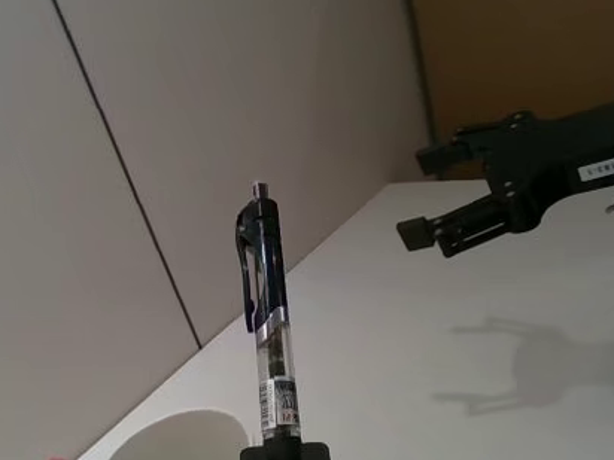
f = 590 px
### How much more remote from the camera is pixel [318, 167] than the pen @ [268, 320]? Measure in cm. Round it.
around 59 centimeters

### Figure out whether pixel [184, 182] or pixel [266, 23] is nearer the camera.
pixel [184, 182]

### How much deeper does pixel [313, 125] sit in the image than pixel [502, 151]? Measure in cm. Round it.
around 42 centimeters

